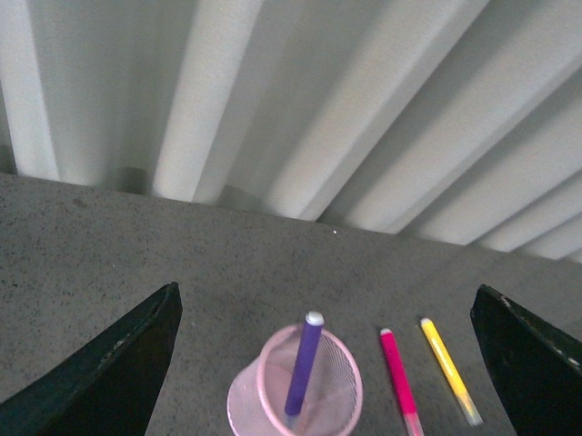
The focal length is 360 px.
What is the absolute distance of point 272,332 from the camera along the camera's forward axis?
0.40m

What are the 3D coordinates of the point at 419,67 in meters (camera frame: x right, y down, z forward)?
(0.124, -0.150, 0.346)

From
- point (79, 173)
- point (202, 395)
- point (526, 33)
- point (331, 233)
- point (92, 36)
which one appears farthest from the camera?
point (331, 233)

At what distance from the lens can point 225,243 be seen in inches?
17.68

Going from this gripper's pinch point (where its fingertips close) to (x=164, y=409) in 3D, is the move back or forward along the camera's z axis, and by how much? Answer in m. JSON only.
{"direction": "forward", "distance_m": 0.209}

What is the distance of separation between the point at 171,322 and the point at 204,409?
274mm

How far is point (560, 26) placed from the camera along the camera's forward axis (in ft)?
1.12

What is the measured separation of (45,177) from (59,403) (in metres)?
0.42

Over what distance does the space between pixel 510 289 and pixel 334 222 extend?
0.35 metres

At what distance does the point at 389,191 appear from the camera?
529 millimetres

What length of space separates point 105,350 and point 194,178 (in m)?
0.38

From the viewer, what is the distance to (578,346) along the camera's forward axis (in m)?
0.07

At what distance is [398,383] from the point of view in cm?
41.5

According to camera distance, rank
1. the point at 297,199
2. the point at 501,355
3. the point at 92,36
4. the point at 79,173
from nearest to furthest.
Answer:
the point at 501,355, the point at 92,36, the point at 79,173, the point at 297,199

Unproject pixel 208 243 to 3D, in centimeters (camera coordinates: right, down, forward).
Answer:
(-9.9, 2.5, 43.8)

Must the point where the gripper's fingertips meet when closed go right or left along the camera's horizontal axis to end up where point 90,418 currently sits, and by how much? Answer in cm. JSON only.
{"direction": "left", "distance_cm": 4.4}

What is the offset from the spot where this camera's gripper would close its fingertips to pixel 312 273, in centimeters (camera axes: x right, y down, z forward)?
(2.0, 4.5, 37.6)

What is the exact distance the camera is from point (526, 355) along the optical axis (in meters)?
0.08

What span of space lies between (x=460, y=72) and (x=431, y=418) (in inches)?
15.63

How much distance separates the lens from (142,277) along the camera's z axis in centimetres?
37.7

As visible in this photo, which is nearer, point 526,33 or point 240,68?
point 240,68

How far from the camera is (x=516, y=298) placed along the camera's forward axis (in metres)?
0.64

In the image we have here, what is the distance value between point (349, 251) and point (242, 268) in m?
0.18

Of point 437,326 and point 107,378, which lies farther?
point 437,326

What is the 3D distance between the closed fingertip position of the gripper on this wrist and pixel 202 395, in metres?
0.28

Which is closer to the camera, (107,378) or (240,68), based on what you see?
(107,378)

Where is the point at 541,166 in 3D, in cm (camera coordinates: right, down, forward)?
(35.6, -8.0, 51.0)
